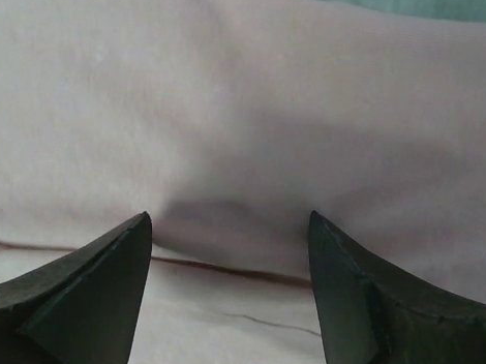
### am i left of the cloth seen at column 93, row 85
No.

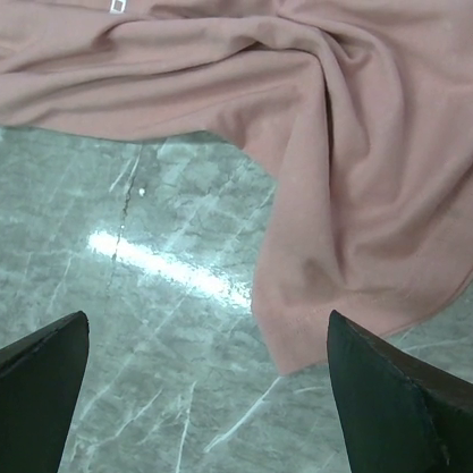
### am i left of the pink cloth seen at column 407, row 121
Yes.

